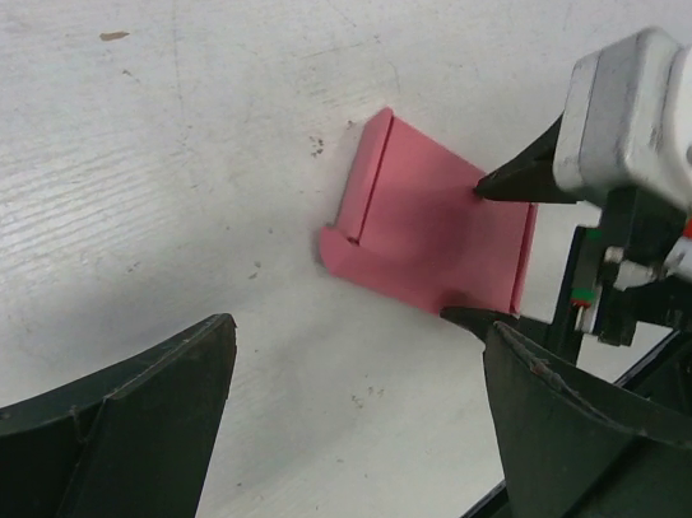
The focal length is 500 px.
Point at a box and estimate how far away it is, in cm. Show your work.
Pixel: (422, 223)
Opposite edges: (405, 302), (466, 160)
Size in pixels = √((466 − 405)² + (302 − 160)²) = 155 px
Actual size ≈ 9.6 cm
Depth = focal length × actual size ÷ size in pixels = 500 × 9.6 ÷ 155 = 31.0 cm
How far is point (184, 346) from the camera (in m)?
0.115
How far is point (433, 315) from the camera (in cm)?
32.8
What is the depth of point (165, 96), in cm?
24.4
